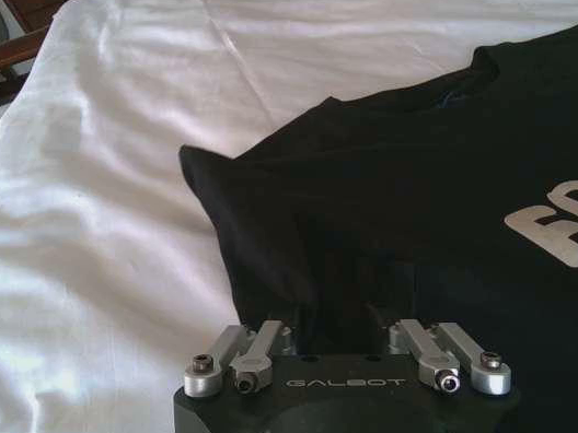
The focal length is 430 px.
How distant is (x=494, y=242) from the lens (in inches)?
9.18

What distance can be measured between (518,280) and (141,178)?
12.26 inches

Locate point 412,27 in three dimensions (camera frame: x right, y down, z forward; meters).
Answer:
(0.145, -0.221, 0.498)

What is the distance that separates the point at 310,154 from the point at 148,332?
0.170 meters

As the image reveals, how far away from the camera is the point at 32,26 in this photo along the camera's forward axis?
2509 mm

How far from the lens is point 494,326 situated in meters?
0.195

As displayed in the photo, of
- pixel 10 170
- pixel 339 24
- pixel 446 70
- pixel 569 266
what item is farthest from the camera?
pixel 339 24

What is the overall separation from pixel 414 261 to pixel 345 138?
0.474 ft

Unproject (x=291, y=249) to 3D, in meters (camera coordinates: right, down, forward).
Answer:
(0.002, 0.019, 0.240)

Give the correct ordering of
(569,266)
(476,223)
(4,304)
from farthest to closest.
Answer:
(4,304)
(476,223)
(569,266)

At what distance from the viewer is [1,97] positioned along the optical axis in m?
2.652

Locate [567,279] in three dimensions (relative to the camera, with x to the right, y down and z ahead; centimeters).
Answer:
(13.6, 3.1, 20.3)

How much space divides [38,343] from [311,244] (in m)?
0.172

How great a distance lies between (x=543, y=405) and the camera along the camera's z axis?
168mm

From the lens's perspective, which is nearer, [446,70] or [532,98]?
[532,98]

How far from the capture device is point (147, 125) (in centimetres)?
47.5

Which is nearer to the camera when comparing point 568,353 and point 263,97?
point 568,353

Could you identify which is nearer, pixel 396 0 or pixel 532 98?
pixel 532 98

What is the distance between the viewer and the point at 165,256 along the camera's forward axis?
0.977 feet

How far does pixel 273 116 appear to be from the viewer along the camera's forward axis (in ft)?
1.347

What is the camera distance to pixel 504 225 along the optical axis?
0.794 feet

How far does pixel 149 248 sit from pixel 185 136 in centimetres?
16.2

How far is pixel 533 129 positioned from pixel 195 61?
437 millimetres
